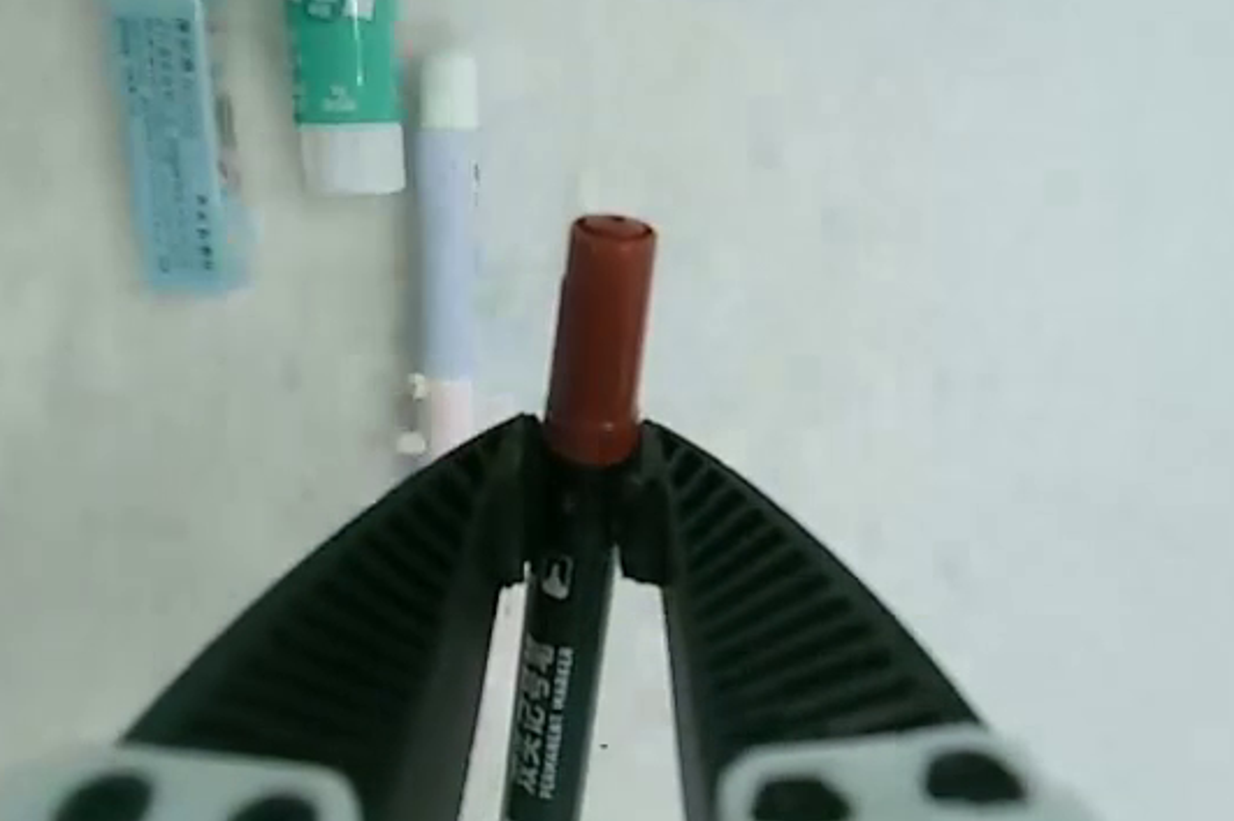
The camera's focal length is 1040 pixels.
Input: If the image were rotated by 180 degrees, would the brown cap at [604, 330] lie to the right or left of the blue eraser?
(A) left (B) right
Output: (A)
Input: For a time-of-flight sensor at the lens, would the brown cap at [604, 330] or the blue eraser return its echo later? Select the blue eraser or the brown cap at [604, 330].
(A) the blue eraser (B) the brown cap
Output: (A)
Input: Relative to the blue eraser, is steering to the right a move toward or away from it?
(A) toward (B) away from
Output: (B)
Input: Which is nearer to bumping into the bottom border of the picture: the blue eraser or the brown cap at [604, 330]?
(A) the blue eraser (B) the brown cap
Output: (B)
